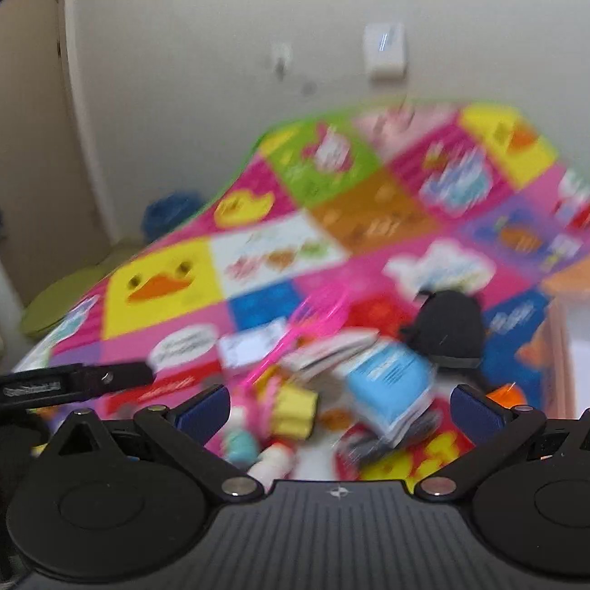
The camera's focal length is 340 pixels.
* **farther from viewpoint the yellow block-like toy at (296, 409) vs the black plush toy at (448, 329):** the black plush toy
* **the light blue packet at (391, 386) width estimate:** 2.9 inches
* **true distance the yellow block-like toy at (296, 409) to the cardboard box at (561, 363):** 9.0 inches
